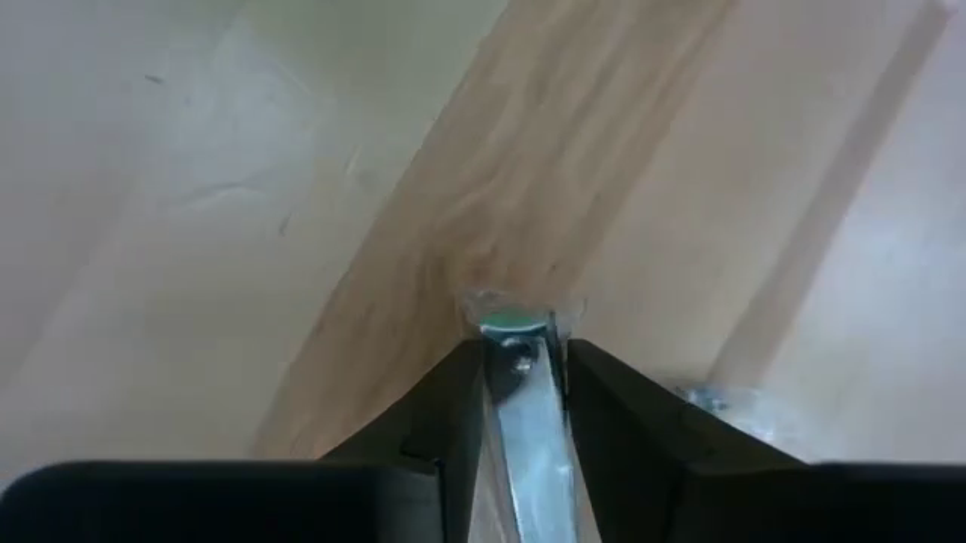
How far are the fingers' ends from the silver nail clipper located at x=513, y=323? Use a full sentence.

From the fingertips, the distance to the silver nail clipper located at x=513, y=323 comes to 1.1 centimetres.

